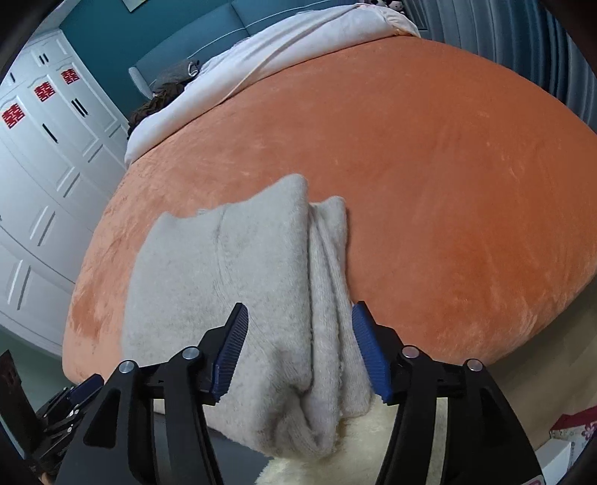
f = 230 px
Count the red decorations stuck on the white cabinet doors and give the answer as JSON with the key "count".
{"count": 3}
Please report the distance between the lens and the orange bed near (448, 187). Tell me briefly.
Roughly 0.212 metres from the viewpoint.
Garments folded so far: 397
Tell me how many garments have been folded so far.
397 garments
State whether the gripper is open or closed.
The gripper is open.
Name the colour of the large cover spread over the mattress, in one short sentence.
The cover is orange.
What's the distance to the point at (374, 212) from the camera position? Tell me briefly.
0.229 metres from the camera.
